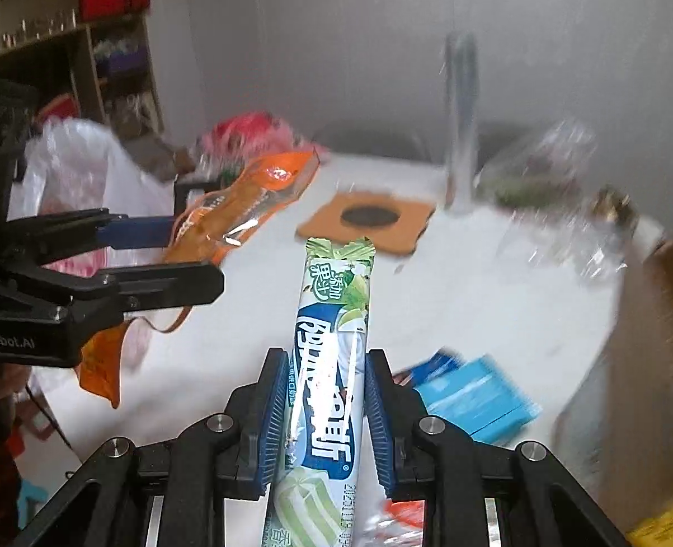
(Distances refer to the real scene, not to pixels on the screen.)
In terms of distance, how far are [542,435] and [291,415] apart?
0.817 ft

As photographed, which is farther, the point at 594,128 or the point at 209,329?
the point at 594,128

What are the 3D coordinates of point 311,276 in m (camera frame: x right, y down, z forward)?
(-0.010, 0.001, 0.137)

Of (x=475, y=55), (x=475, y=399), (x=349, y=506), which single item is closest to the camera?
(x=349, y=506)

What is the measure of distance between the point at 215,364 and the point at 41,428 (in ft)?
4.409

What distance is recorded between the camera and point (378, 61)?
3.428ft

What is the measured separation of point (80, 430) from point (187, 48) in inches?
68.61

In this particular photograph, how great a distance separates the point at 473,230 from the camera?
51.4cm

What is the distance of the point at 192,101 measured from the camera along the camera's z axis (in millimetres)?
1478

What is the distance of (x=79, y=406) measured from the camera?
0.893 feet

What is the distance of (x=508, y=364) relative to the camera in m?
0.300

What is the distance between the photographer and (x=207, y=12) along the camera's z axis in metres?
1.199

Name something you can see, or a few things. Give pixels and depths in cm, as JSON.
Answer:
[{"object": "plastic bag", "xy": [80, 164], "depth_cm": 37.1}, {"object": "blue box", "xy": [476, 394], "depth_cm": 23.0}, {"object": "packet", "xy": [243, 205], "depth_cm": 13.2}]

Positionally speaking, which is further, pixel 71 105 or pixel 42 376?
pixel 71 105

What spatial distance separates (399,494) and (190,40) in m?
1.899

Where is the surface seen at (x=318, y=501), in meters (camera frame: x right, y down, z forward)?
(-0.004, 0.064, 0.082)

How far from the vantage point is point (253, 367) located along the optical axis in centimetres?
32.4

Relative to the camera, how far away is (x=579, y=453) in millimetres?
155
